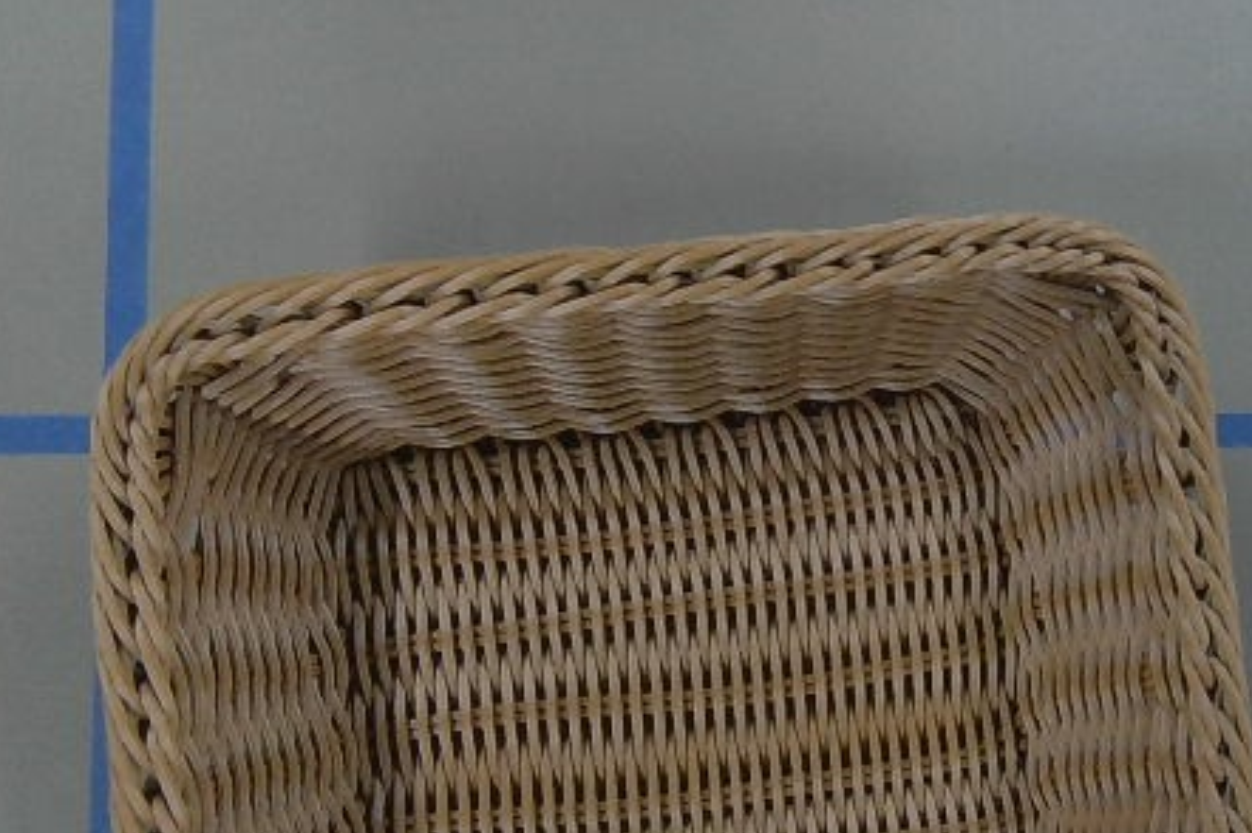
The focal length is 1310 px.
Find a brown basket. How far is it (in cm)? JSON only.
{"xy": [675, 695], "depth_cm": 34.2}
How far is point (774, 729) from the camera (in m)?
0.345
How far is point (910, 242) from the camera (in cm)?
30.4
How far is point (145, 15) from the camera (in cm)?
35.4
